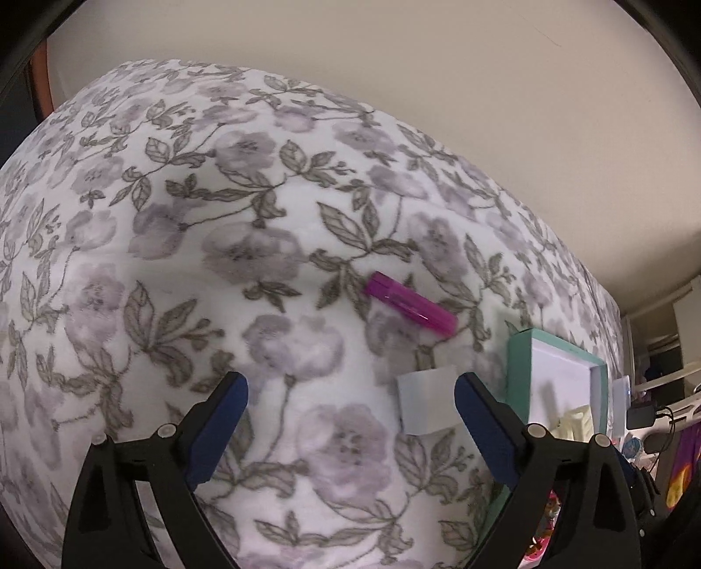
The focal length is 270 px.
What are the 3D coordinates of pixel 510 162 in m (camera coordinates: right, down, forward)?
(0.235, -0.203, 0.304)

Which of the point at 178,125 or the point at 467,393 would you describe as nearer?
the point at 467,393

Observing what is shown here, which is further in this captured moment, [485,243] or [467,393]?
[485,243]

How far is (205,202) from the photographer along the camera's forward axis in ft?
0.60

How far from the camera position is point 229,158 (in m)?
0.21

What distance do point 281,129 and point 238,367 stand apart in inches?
9.43

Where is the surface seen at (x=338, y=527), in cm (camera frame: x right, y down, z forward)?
(-0.7, 15.0, 13.2)

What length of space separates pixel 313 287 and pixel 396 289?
0.196 feet

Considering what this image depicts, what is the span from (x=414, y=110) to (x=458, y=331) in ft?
0.99

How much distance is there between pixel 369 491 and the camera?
0.484 feet

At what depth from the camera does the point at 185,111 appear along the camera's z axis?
0.21 metres

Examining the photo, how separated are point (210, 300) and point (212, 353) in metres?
0.04

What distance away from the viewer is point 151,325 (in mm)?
141

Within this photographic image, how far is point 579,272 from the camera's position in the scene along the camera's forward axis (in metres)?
0.35

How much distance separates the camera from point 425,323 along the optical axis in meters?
0.20

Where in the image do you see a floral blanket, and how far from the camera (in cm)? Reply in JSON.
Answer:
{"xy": [184, 244], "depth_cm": 16.7}

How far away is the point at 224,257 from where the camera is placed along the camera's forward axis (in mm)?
174

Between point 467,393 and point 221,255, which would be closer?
point 467,393
